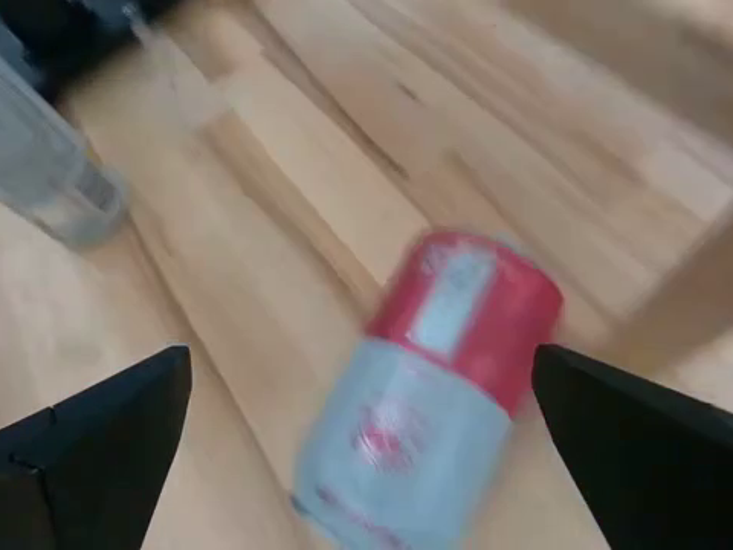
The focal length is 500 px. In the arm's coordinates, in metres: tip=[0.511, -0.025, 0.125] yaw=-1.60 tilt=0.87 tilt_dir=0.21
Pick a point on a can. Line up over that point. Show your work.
Can: at (437, 381)
Spot straight below the gripper: (406, 418)
Error right in the picture ≈ 0.012 m
Error up in the picture ≈ 0.011 m
Picture right, in the arm's axes = (cos(yaw), sin(yaw)) = (cos(-1.60), sin(-1.60)) = (-0.029, -1.000)
Picture up, in the arm's axes = (-sin(yaw), cos(yaw)) = (1.000, -0.029)
Move = error right * picture right + error up * picture up = 0.012 * (-0.029, -1.000) + 0.011 * (1.000, -0.029) = (0.011, -0.012) m
Goal = tip + move = (0.511, -0.025) + (0.011, -0.012) = (0.522, -0.037) m
Distance to move = sqrt(0.011^2 + (-0.012)^2) = 0.016 m
Lined up to begin with (within 0.02 m)? 0.016 < 0.02, so yes
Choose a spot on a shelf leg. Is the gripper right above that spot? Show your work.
Shelf leg: at (692, 291)
Spot straight below the gripper: (406, 418)
Error right in the picture ≈ 0.124 m
Error up in the picture ≈ 0.062 m
Picture right, in the arm's axes = (cos(yaw), sin(yaw)) = (cos(-1.60), sin(-1.60)) = (-0.029, -1.000)
Picture up, in the arm's axes = (-sin(yaw), cos(yaw)) = (1.000, -0.029)
Move = error right * picture right + error up * picture up = 0.124 * (-0.029, -1.000) + 0.062 * (1.000, -0.029) = (0.058, -0.126) m
Goal = tip + move = (0.511, -0.025) + (0.058, -0.126) = (0.569, -0.151) m
Distance to move = sqrt(0.058^2 + (-0.126)^2) = 0.139 m
Lined up (within 0.02 m)? 0.139 >= 0.02, so no
